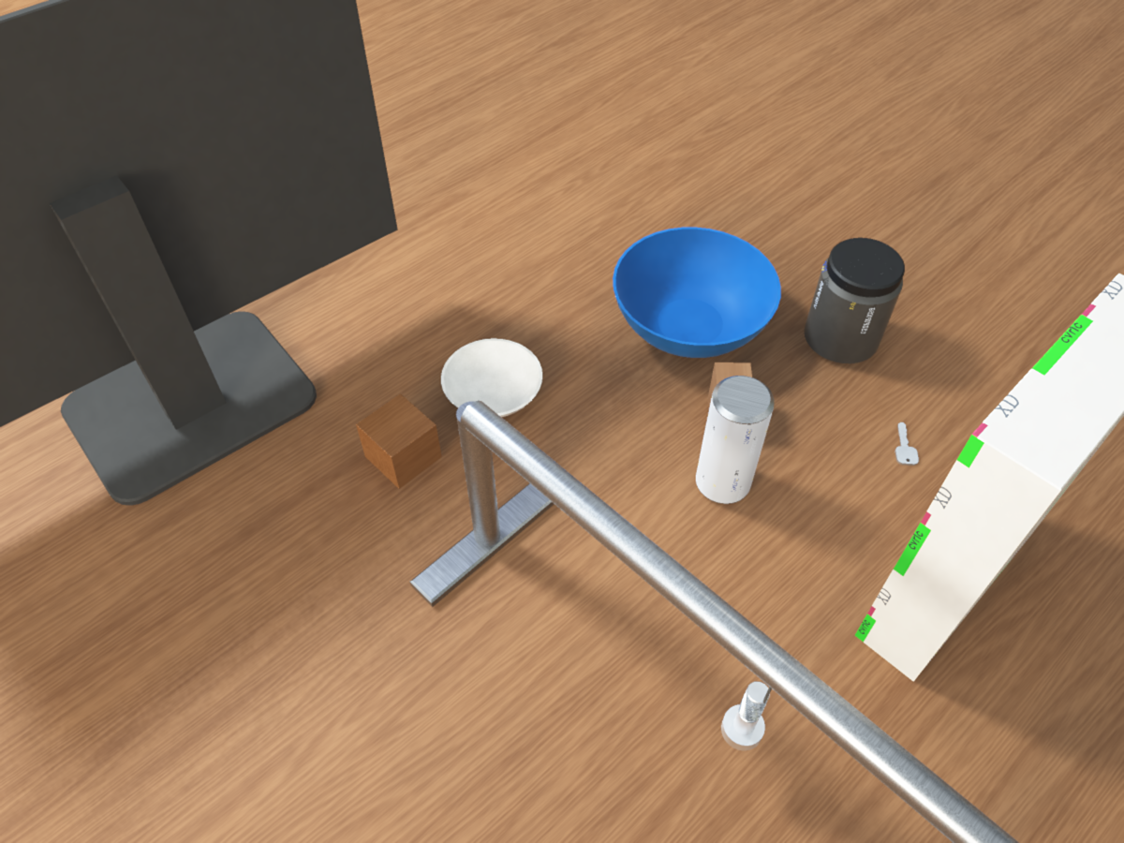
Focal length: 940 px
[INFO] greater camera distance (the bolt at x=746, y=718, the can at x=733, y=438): The can.
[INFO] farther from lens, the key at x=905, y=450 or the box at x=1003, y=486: The key.
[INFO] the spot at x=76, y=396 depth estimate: 963 millimeters.
